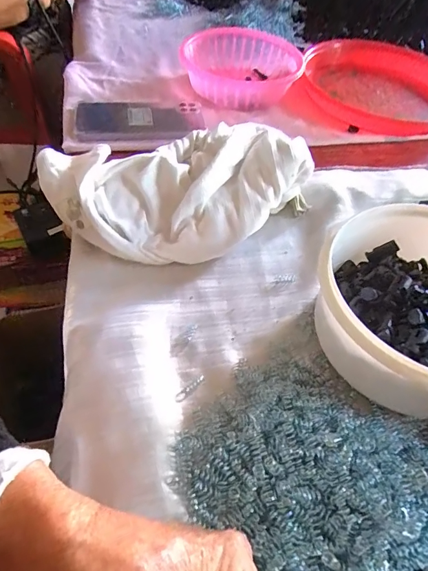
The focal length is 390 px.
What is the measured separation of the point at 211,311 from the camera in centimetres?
34.2

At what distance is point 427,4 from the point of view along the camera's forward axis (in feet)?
2.289

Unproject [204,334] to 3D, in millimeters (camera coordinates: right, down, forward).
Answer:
(-8, 41, 328)

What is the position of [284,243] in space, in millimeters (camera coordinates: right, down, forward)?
(72, -42, 396)

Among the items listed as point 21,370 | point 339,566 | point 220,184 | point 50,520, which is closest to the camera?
point 50,520

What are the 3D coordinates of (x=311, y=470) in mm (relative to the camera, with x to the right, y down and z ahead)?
(61, 116, 246)

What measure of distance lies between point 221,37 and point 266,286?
458 mm

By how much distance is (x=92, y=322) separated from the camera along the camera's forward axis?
0.321 meters

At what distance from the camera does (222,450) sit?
260mm

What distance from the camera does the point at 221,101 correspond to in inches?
21.43

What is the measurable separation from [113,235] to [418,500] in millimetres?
300

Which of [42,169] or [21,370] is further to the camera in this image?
[21,370]

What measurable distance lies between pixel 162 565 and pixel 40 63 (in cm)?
89.1

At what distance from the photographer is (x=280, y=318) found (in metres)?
0.341

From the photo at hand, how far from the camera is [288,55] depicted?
60.6 centimetres

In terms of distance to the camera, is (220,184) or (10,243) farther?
(10,243)

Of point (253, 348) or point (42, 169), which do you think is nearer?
point (253, 348)

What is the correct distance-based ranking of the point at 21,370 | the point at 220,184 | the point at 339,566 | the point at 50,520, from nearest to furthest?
the point at 50,520
the point at 339,566
the point at 220,184
the point at 21,370

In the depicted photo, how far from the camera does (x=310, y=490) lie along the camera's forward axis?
0.789 feet

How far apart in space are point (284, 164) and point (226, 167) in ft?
0.182

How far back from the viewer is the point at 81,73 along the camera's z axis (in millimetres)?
635

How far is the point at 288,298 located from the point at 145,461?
182mm

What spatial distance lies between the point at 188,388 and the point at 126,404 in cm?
4.8
